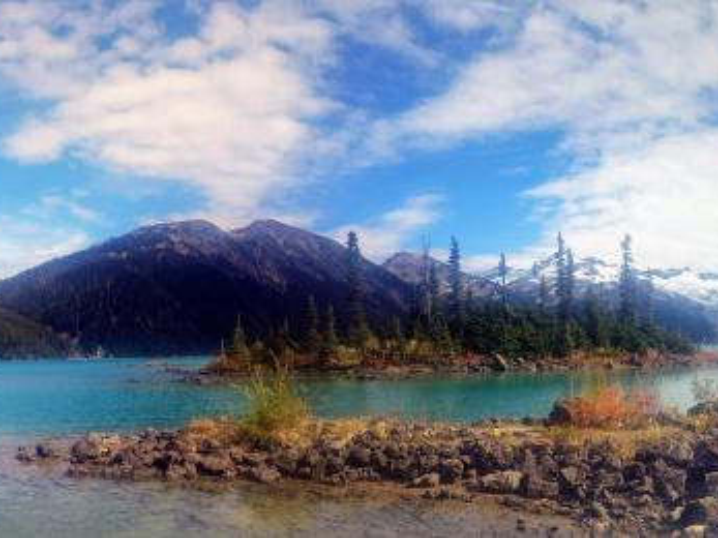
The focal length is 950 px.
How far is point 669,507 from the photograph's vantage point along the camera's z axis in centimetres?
1945

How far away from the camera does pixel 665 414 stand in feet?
99.7

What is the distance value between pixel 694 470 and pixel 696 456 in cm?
47

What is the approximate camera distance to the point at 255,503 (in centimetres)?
2268

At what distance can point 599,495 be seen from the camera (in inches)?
816

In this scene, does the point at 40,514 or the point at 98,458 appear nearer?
the point at 40,514

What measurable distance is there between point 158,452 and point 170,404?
3724cm

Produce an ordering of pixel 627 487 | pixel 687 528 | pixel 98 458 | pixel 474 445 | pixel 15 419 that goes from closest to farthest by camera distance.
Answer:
pixel 687 528 < pixel 627 487 < pixel 474 445 < pixel 98 458 < pixel 15 419

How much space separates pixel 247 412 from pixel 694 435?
1342cm

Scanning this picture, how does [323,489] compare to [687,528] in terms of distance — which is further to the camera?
[323,489]

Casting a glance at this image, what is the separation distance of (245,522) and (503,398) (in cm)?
4485

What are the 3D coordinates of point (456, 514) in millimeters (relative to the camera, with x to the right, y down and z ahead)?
(2094, 5322, 20793)

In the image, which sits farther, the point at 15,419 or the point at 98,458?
the point at 15,419

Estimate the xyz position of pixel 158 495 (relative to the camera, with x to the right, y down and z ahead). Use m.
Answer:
(-5.11, 5.78, 23.98)

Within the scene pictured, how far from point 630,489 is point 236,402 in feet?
152

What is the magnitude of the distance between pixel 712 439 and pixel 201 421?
61.0 ft

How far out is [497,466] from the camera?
24.0m

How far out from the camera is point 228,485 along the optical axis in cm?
2527

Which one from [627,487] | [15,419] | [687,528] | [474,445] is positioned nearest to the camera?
[687,528]

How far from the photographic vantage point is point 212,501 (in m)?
23.0

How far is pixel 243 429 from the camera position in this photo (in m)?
30.2

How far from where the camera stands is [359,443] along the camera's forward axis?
2746cm

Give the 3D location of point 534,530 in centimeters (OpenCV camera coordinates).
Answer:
(339, 508, 1870)
